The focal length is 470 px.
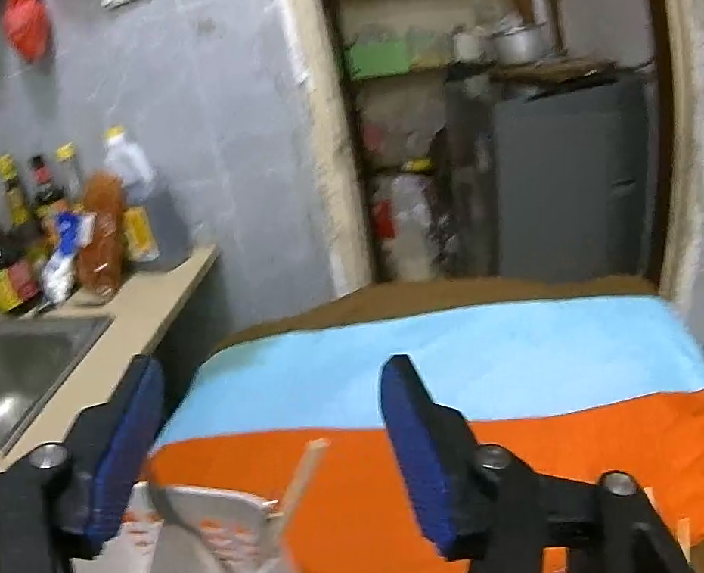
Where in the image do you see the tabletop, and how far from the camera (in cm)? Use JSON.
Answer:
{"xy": [528, 380], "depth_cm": 40.5}

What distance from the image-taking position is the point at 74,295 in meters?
0.707

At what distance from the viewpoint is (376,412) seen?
1.308 feet

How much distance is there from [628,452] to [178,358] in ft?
2.870

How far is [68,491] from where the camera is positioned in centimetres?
6.4

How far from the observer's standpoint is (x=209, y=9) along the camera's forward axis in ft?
2.007

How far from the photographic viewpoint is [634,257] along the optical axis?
1.207 m

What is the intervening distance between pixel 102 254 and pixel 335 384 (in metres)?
0.473

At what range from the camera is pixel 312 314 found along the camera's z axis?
56.1 centimetres

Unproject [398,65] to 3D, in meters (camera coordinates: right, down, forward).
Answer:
(0.212, -0.858, 1.688)

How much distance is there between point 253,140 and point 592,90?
860 mm

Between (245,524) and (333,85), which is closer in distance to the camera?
(245,524)

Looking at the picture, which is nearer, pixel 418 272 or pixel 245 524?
pixel 245 524

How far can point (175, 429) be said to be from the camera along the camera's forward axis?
412 millimetres

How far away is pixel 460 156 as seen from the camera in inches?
55.77

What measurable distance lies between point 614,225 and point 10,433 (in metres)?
1.391

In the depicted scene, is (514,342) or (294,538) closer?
(294,538)

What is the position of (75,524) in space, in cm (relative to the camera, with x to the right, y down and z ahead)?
(-4.2, 4.0, 5.8)
